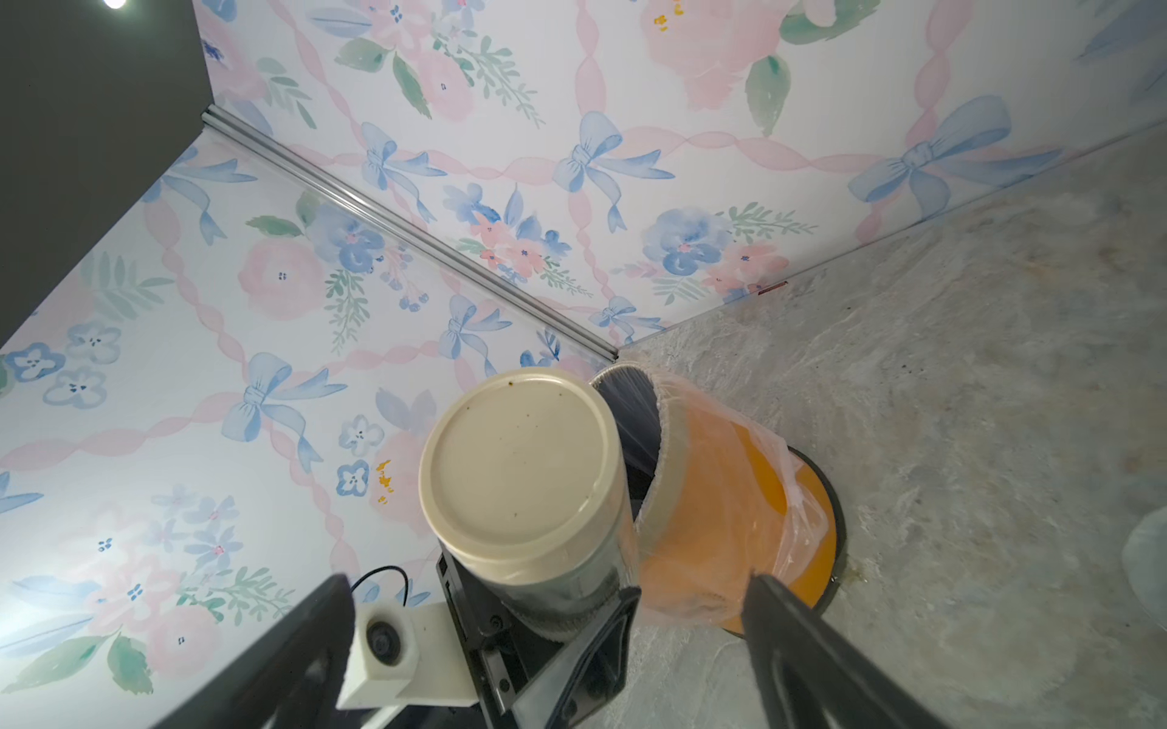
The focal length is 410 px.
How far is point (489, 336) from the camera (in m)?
0.94
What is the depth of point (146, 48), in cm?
57.6
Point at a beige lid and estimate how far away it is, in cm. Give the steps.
Pixel: (524, 484)
Endpoints: (448, 547), (605, 404)
Apparent span = sqrt((605 - 448)**2 + (547 - 404)**2) = 212 px
Physical span ~ 7.4 cm
Depth = focal length * physical span / apparent span = 410 * 7.4 / 212 = 14.3 cm
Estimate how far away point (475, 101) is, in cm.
59.6
